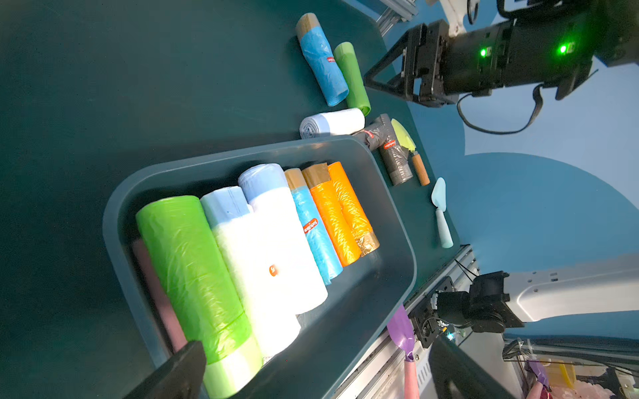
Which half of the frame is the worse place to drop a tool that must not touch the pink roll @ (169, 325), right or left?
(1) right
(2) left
(2) left

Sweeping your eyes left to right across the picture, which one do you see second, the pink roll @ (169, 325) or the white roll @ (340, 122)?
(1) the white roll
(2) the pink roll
(1) the white roll

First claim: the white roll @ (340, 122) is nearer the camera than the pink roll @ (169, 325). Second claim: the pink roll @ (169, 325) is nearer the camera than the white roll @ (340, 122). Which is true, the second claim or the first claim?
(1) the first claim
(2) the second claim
(2) the second claim

